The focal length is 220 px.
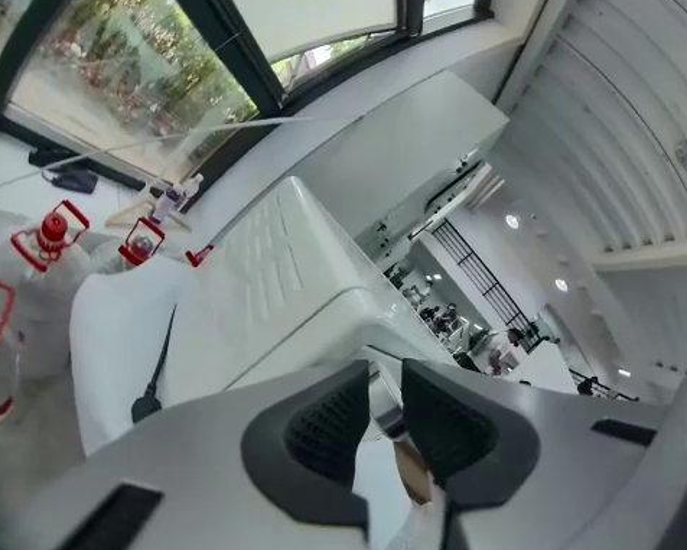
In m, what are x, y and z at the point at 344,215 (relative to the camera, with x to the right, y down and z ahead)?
(-0.001, -0.223, 0.806)

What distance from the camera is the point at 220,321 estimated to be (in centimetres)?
17.7

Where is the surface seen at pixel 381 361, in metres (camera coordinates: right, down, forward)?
(0.022, 0.053, 0.127)

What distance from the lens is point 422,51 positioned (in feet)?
2.45

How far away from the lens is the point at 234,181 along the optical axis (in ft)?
3.09

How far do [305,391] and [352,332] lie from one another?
0.05 meters

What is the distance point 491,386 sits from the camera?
69 millimetres

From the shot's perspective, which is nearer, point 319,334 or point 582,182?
point 319,334

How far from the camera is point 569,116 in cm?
88.3

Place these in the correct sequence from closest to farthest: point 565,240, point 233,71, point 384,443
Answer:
1. point 384,443
2. point 233,71
3. point 565,240

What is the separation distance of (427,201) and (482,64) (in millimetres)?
980

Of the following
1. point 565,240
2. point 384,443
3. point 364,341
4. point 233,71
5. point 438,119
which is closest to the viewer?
point 364,341

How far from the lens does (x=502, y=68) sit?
2.918ft

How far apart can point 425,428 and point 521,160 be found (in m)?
2.73

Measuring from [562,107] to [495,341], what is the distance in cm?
274.2

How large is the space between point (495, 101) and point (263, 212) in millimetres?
2343

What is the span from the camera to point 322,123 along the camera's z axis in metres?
0.85

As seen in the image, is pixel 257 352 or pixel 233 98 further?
pixel 233 98

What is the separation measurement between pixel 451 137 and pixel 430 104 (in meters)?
0.20

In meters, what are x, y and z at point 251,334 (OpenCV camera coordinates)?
(-0.066, 0.042, 0.154)

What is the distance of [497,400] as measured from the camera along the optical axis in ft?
0.20

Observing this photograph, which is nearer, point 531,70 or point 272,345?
point 272,345

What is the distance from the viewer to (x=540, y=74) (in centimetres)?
84.6
